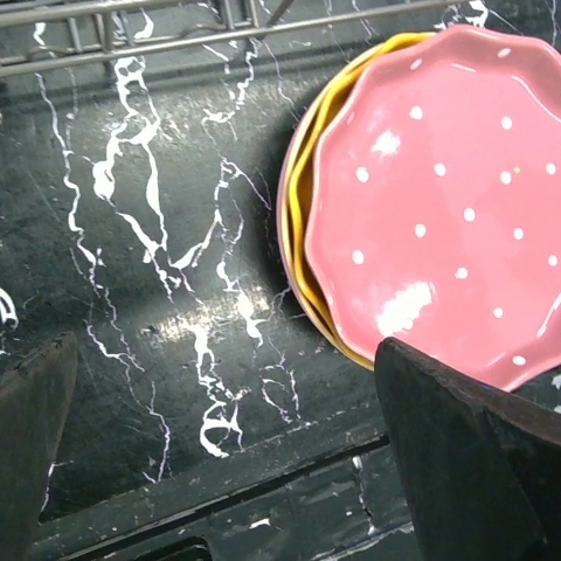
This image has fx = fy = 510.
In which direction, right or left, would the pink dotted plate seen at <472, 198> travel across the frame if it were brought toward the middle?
left

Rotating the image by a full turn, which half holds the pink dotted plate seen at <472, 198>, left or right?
right

